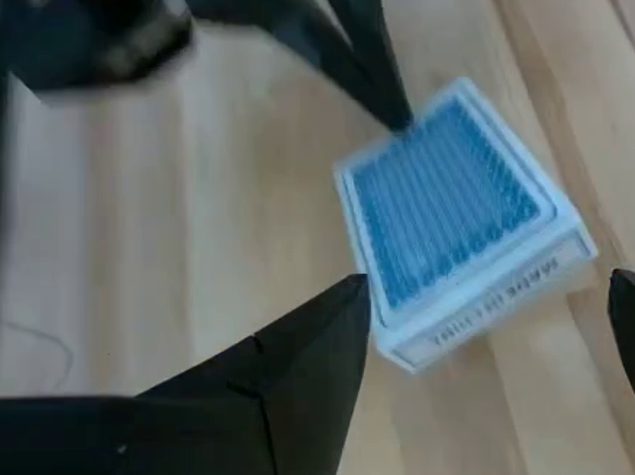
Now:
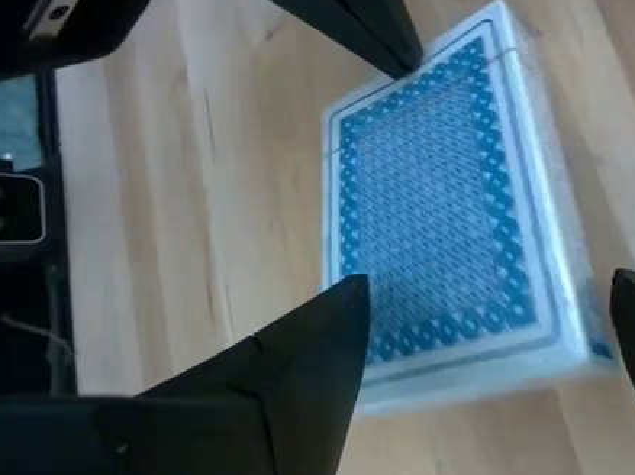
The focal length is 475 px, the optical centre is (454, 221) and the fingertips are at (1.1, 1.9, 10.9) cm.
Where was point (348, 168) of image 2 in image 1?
[365, 203]
